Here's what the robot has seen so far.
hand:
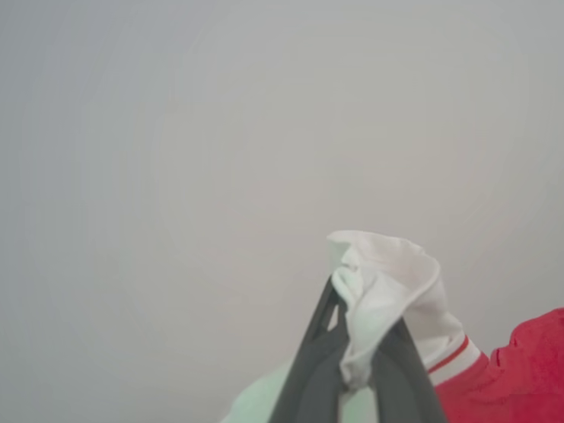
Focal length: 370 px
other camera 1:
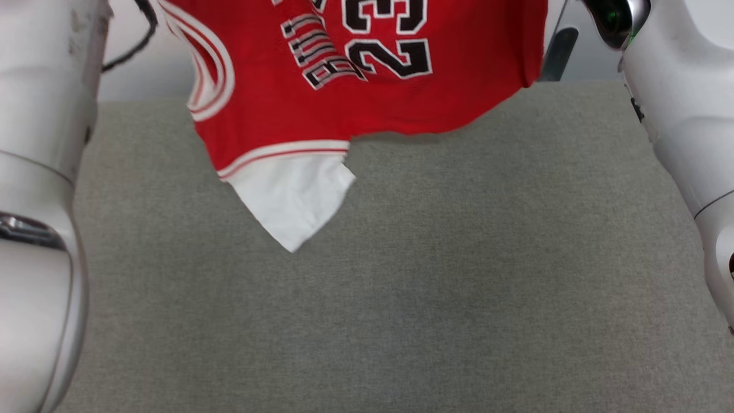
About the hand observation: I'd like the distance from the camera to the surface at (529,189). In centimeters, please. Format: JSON {"value_cm": 43.0}
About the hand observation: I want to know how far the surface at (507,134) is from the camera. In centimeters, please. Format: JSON {"value_cm": 40.9}
